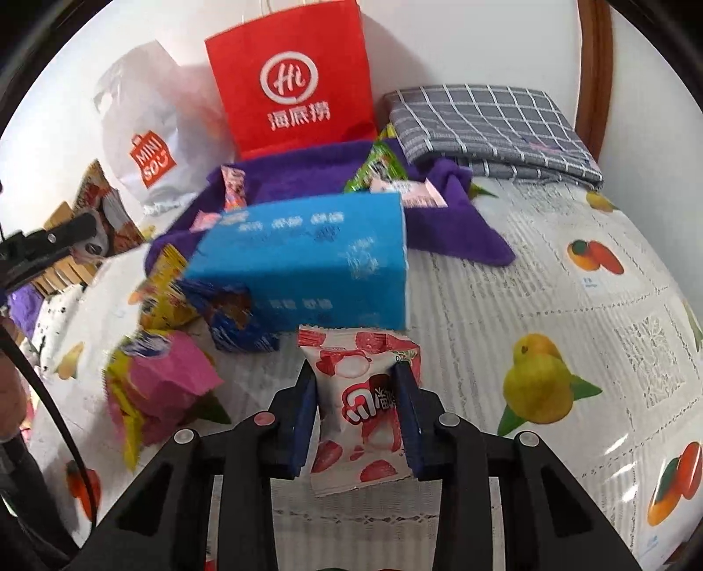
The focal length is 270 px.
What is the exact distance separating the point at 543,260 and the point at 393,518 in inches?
9.10

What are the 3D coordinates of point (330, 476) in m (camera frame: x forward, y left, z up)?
(0.100, 0.012, -0.078)

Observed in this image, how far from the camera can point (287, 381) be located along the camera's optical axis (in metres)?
0.164

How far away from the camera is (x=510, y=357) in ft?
0.498

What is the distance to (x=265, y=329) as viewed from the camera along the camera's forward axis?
0.567 feet

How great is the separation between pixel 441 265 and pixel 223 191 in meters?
0.328

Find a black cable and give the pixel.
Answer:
[49,404]

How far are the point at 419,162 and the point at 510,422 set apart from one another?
0.290 metres

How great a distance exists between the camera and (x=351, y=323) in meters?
0.175

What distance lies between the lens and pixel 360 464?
0.325 feet

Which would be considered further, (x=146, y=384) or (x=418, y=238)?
(x=418, y=238)

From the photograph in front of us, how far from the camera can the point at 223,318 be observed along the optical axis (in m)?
0.158

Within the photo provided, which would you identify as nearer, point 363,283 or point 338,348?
point 338,348

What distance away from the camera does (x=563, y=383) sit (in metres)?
0.131

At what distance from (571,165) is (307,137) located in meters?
0.402

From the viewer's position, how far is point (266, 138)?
35.5cm

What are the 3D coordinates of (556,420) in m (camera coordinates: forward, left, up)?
(0.117, -0.119, -0.072)

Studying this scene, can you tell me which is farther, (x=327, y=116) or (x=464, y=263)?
(x=327, y=116)
